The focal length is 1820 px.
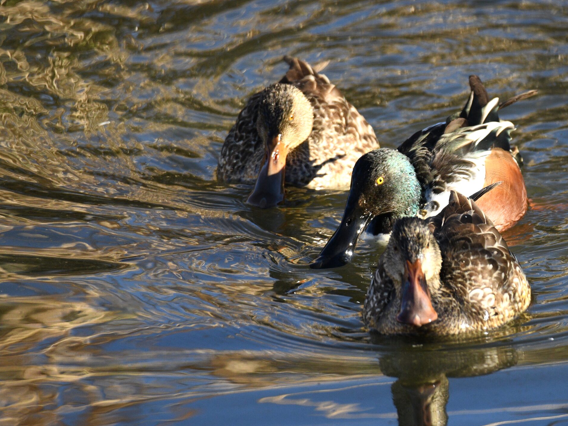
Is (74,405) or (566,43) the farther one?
(566,43)

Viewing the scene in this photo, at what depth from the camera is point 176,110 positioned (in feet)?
66.9

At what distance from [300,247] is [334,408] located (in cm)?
542

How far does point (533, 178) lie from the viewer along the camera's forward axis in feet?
56.6

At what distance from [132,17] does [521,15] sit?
17.0 feet

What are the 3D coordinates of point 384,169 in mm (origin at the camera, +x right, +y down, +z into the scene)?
(770, -332, 13937)

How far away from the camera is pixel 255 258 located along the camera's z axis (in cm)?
1358

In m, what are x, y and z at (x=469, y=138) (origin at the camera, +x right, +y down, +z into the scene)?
(1.52, -0.61, 14.92)

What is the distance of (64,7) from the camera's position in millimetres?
24107

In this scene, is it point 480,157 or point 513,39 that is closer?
point 480,157

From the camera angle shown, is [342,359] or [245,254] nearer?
[342,359]

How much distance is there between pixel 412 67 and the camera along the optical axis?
2201cm

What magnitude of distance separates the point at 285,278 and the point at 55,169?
4573 mm

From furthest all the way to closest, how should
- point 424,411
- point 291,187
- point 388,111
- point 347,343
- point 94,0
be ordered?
point 94,0 > point 388,111 > point 291,187 > point 347,343 > point 424,411

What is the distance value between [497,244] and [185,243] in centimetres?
286

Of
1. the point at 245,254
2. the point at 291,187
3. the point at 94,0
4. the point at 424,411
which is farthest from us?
the point at 94,0

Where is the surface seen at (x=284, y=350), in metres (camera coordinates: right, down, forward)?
(0.00, 0.77, 10.26)

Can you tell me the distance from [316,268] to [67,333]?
120 inches

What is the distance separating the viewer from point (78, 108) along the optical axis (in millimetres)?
19911

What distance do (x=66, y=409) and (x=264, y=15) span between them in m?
16.2

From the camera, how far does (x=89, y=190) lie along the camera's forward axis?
15940 mm

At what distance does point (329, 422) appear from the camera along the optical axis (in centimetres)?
868

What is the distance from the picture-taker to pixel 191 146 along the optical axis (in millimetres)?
19119
